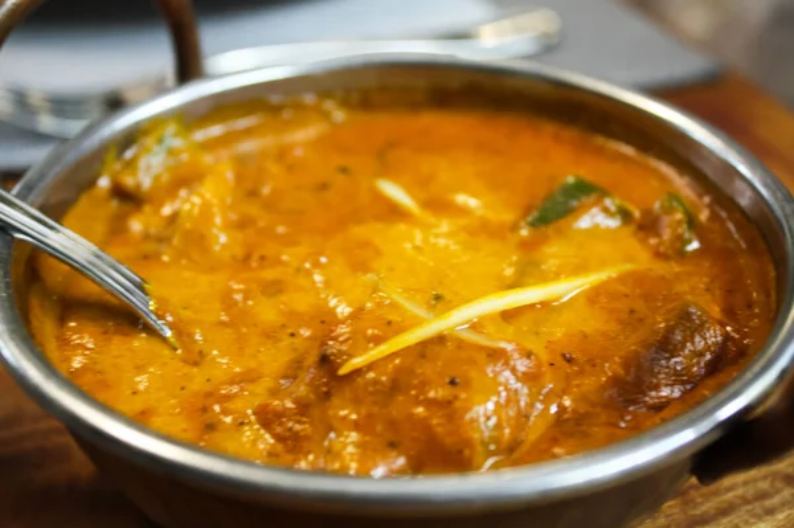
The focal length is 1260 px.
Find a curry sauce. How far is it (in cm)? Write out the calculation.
Position in the image: (389, 266)
Opposite edges: (40, 282), (770, 293)
Size in the image = √((770 - 40)² + (293 - 282)²) = 730 px
Real size ≈ 13.2 cm
Depth = focal length · real size / size in the image = 1260 · 13.2 / 730 = 22.8 cm
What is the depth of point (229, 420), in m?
0.201
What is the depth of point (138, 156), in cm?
26.0
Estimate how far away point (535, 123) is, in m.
0.285
